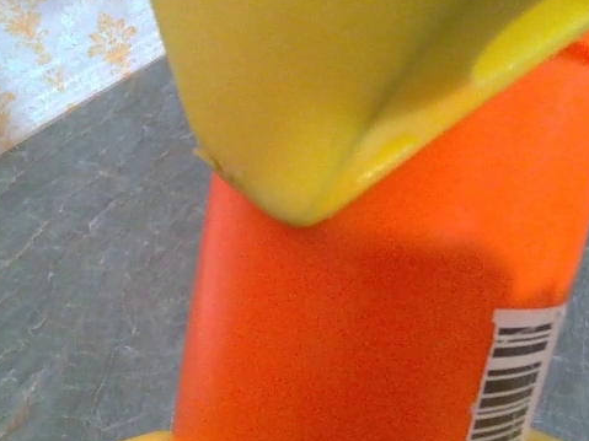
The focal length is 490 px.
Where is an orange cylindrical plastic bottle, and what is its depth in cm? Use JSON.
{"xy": [342, 333], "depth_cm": 5.1}
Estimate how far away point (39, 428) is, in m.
0.286
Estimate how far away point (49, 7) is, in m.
0.439
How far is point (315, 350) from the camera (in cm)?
5.2
